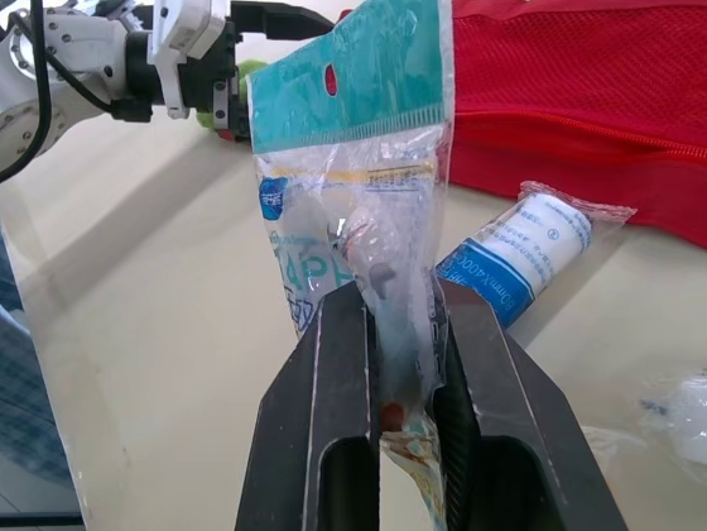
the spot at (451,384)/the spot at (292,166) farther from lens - The spot at (292,166).
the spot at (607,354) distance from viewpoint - 18.6 centimetres.
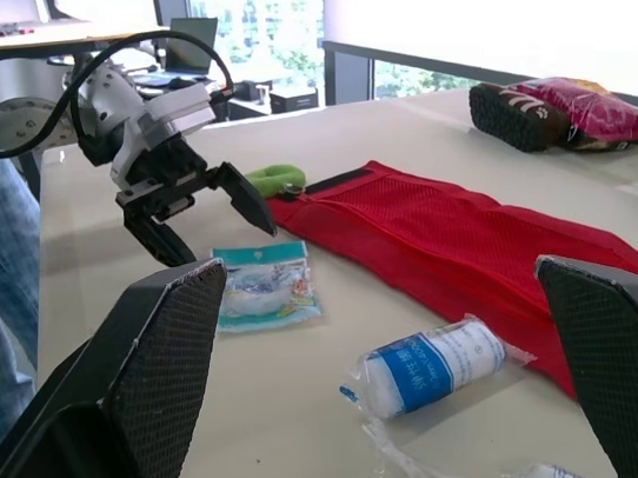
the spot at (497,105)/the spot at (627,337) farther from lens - The spot at (497,105).
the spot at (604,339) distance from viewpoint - 7.6 centimetres.
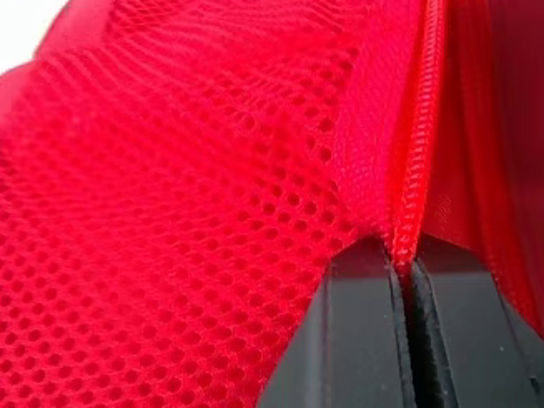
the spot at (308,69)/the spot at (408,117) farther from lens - The spot at (308,69).
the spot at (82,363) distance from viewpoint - 12.8 centimetres.
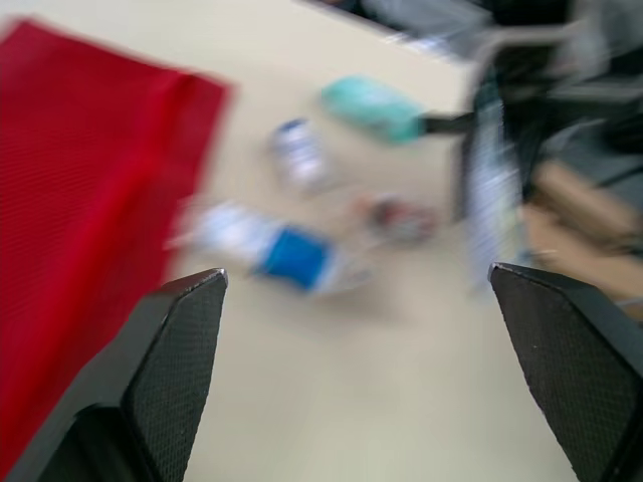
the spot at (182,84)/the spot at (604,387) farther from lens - The spot at (182,84).
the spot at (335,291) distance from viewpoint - 24.8 centimetres.
